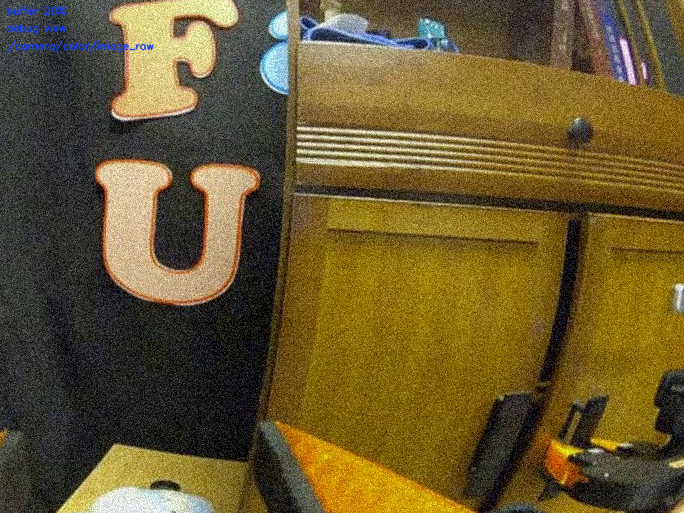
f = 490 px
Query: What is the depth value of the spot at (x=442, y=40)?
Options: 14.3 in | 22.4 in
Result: 22.4 in
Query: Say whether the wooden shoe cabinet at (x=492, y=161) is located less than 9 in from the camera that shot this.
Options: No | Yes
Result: No
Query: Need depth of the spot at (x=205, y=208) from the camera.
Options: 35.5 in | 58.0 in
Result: 35.5 in
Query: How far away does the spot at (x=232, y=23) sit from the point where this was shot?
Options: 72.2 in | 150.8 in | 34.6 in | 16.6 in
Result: 34.6 in
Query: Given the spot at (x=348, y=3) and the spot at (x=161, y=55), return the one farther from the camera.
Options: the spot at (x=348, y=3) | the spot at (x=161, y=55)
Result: the spot at (x=161, y=55)
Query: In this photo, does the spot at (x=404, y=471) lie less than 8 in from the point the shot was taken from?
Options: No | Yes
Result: No
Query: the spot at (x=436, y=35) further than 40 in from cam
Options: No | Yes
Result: No
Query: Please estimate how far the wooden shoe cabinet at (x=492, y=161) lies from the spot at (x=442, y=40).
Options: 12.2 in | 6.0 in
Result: 12.2 in
